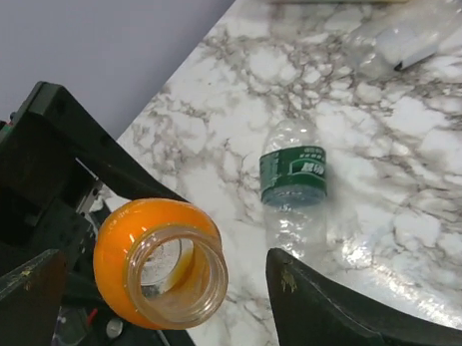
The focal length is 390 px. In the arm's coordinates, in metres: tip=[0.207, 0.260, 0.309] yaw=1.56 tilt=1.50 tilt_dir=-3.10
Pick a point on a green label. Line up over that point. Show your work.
Green label: at (291, 167)
Where the gripper would land: (209, 284)
Gap right in the picture ≈ -0.008 m, after correcting for the viewing angle (in raw pixels, the point is right of the landing spot)
Gap up in the picture ≈ 0.212 m
Picture right, in the arm's axes = (cos(yaw), sin(yaw)) = (cos(1.56), sin(1.56)) = (0.011, 1.000)
Picture up, in the arm's axes = (-sin(yaw), cos(yaw)) = (-1.000, 0.011)
Move = gap right * picture right + gap up * picture up = -0.008 * (0.011, 1.000) + 0.212 * (-1.000, 0.011) = (-0.212, -0.006) m
Target = tip + move = (0.207, 0.260) + (-0.212, -0.006) = (-0.005, 0.254) m
Length of the move = sqrt((-0.212)^2 + (-0.006)^2) = 0.212 m
Lined up already (within 0.02 m)? 0.212 >= 0.02, so no
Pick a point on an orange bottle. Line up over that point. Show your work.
Orange bottle: at (161, 272)
Where the gripper would land: (209, 284)
Gap right in the picture ≈ -0.026 m
Gap up in the picture ≈ 0.013 m
Picture right, in the arm's axes = (cos(yaw), sin(yaw)) = (cos(1.56), sin(1.56)) = (0.011, 1.000)
Picture up, in the arm's axes = (-sin(yaw), cos(yaw)) = (-1.000, 0.011)
Move = gap right * picture right + gap up * picture up = -0.026 * (0.011, 1.000) + 0.013 * (-1.000, 0.011) = (-0.013, -0.026) m
Target = tip + move = (0.207, 0.260) + (-0.013, -0.026) = (0.194, 0.234) m
Length of the move = sqrt((-0.013)^2 + (-0.026)^2) = 0.029 m
Lined up already (within 0.02 m)? 0.029 >= 0.02, so no
